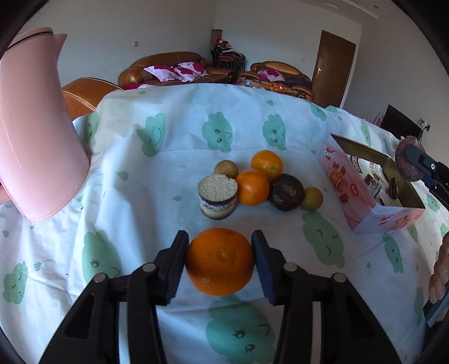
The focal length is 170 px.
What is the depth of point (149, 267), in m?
0.072
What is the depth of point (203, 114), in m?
0.232
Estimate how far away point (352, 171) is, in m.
0.162
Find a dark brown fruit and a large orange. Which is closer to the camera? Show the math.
Dark brown fruit: at (286, 192), depth: about 15.7 cm
Large orange: at (220, 263), depth: about 9.0 cm
Comparison: 9.0 < 15.7
Closer to the camera: large orange
